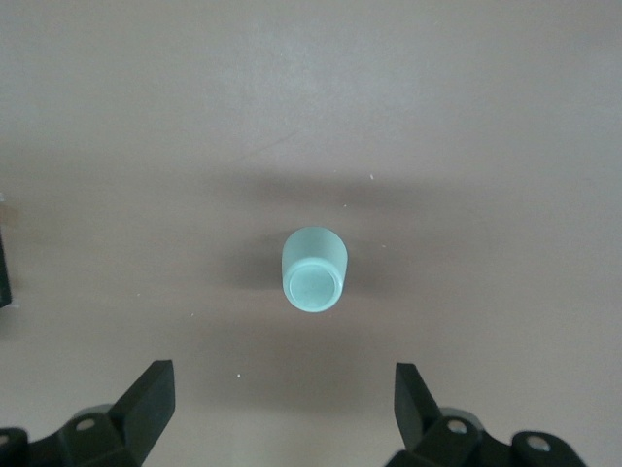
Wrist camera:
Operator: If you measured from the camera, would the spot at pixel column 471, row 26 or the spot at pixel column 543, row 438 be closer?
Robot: spot at pixel column 543, row 438
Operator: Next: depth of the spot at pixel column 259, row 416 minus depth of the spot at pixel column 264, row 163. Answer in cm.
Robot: 9.0
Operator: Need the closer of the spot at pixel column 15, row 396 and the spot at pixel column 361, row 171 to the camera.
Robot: spot at pixel column 361, row 171
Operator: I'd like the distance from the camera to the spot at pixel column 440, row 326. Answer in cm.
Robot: 45.8
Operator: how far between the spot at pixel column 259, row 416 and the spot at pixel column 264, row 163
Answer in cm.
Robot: 33.3
